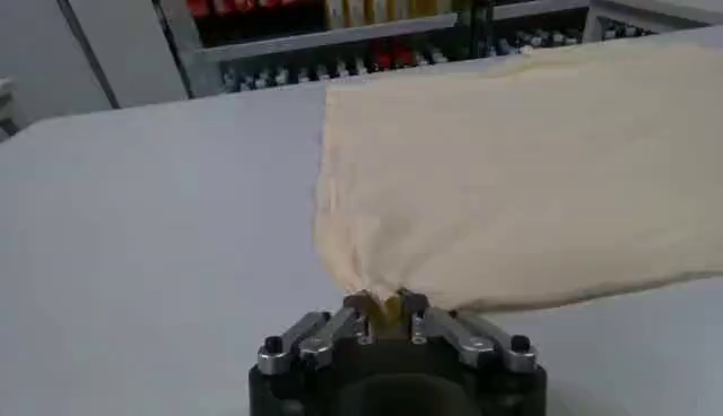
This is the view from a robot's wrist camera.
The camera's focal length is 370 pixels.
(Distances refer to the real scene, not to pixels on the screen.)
The straight-line distance between point column 24, row 217 and point column 254, row 269 is 273 millimetres.
From where the picture was taken, point column 174, row 305 is about 255 millimetres away.
The photo places point column 254, row 269 at a depth of 275 millimetres.
The distance between the lens and point column 519, row 315 is 221 millimetres.
In terms of distance to the camera, between point column 24, row 217 and point column 639, row 228 the larger belongs to point column 24, row 217.
Between point column 36, row 54 and point column 295, row 28, the more distant from the lens is point column 36, row 54.
